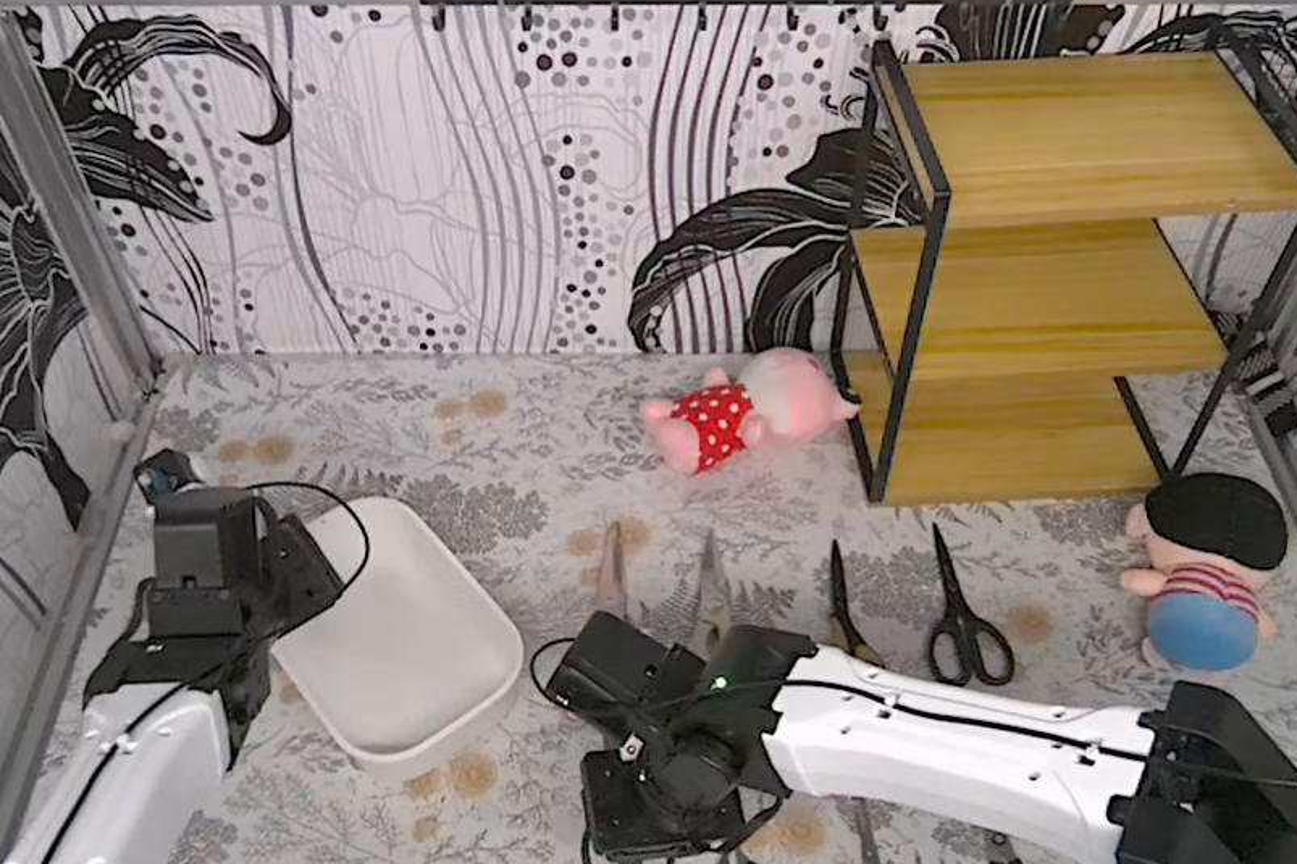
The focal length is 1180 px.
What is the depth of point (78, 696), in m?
0.99
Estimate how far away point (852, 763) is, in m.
0.57
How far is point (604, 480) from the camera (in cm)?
113.8
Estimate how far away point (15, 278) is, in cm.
104.8
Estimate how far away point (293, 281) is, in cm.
119.7
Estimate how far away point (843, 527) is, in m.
1.10
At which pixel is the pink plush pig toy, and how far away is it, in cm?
(785, 393), 111.8 cm
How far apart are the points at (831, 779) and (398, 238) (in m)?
0.77
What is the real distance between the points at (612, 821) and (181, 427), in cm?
68.3
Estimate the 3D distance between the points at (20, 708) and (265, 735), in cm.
24.8
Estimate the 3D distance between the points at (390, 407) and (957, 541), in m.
0.57
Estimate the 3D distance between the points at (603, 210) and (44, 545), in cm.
61.6
